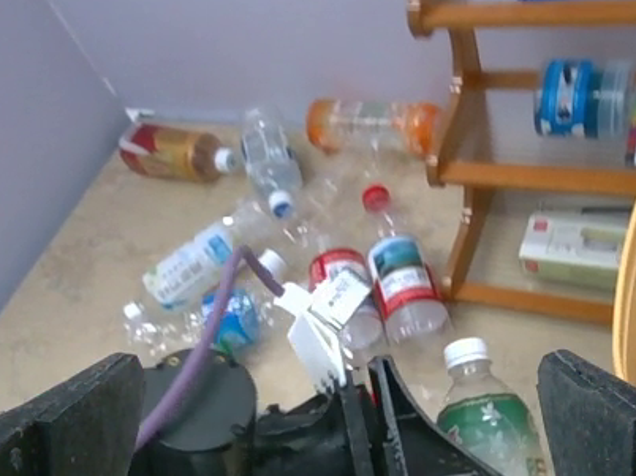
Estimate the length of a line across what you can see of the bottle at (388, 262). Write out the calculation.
True size ≈ 5.4 cm
Edges: (370, 268), (420, 253)
Apparent size = sqrt((420 - 370)^2 + (268 - 253)^2) = 52 px
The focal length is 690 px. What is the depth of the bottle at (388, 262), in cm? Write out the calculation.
Distance from the camera = focal length * true size / apparent size = 690 * 5.4 / 52 = 71.7 cm
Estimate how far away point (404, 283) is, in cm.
68.3
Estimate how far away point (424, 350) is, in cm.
70.0
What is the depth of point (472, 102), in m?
0.658
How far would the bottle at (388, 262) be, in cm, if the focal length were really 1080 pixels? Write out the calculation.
Distance from the camera = focal length * true size / apparent size = 1080 * 5.4 / 52 = 112.2 cm
